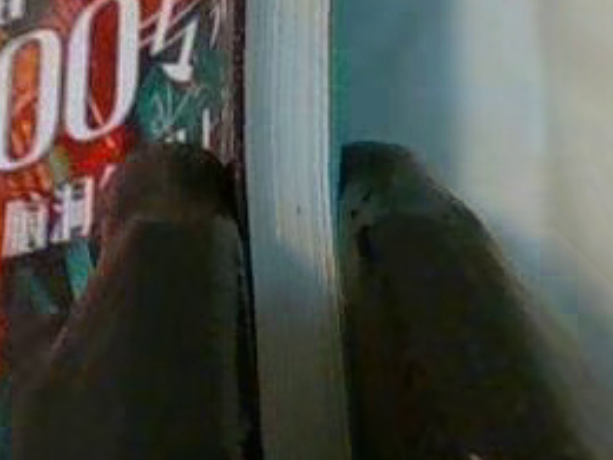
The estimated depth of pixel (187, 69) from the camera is 12.0 centimeters.
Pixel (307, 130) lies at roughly 8.6 centimeters from the camera.
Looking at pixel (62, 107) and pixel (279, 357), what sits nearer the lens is pixel (279, 357).
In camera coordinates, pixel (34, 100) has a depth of 14.3 centimeters.
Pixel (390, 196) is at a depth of 8.2 centimeters.
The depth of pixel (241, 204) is 8.4 centimeters.
